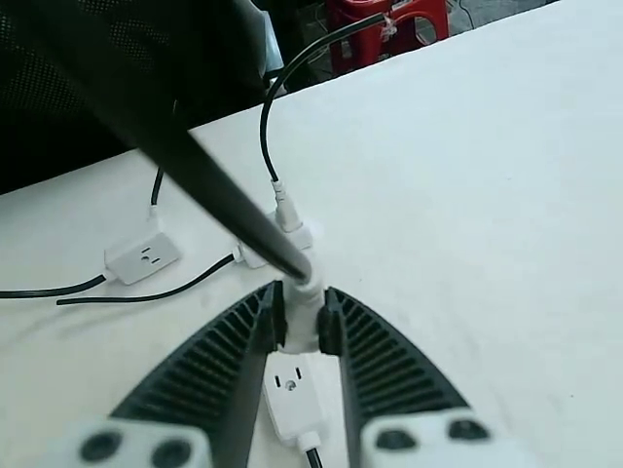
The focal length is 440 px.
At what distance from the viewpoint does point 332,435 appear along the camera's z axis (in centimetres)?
23.8

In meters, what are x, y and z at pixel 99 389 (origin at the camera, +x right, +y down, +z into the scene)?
(-0.135, 0.105, 0.291)

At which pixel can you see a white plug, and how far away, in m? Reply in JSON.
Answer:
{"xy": [301, 320], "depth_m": 0.129}

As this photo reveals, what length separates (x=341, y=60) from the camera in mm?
1180

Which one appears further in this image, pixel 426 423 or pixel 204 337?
pixel 204 337

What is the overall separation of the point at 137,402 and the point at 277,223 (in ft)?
0.741

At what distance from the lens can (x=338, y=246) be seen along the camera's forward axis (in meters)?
0.306

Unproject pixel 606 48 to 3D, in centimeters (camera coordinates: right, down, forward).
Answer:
(23.8, -14.2, 34.8)

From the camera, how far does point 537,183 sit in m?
0.294

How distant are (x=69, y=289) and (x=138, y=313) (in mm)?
62

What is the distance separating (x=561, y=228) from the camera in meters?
0.272

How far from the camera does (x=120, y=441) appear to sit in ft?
0.238

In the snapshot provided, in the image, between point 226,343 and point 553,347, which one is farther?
point 553,347

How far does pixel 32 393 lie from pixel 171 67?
308mm

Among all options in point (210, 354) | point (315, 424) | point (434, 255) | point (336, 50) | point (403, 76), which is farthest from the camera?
point (336, 50)

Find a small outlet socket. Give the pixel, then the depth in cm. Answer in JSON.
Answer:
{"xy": [290, 396], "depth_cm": 23.7}

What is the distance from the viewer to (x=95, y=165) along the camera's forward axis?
0.433 meters

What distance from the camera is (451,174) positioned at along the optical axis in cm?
31.7

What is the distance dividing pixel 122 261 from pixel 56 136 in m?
0.200
